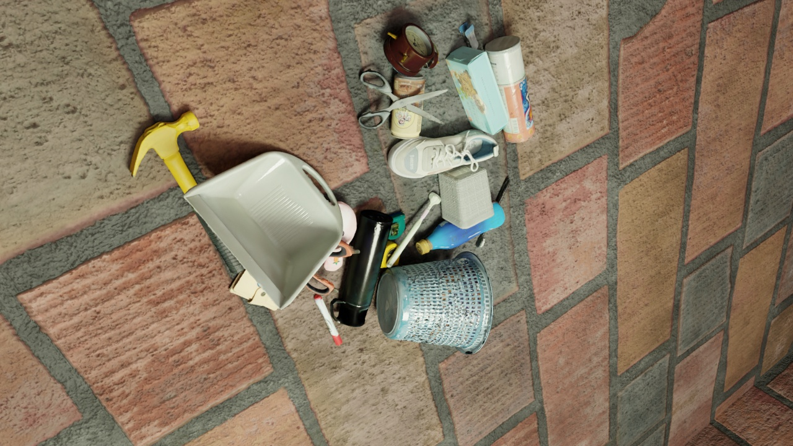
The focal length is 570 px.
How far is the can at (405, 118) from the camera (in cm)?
107.6
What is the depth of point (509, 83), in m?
1.153
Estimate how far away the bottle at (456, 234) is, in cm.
127.2
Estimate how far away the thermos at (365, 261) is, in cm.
116.5
